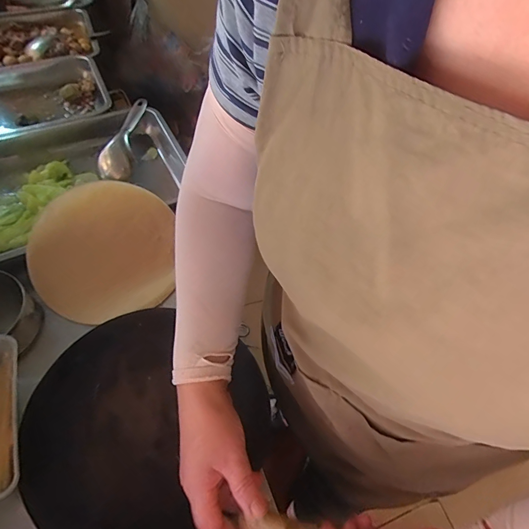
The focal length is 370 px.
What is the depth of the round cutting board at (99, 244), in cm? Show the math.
Edge pixels: (25, 252), (174, 252)
Physical size ≈ 22.0 cm
Size in the image = 174 − 25 = 149 px
Depth = focal length × physical size ÷ size in the image = 370 × 22.0 ÷ 149 = 54.6 cm
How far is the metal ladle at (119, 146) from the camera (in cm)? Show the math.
Edge pixels: (140, 99), (121, 181)
Physical size ≈ 16.3 cm
Size in the image = √((140 − 121)² + (181 − 99)²) = 84 px
Depth = focal length × physical size ÷ size in the image = 370 × 16.3 ÷ 84 = 71.8 cm
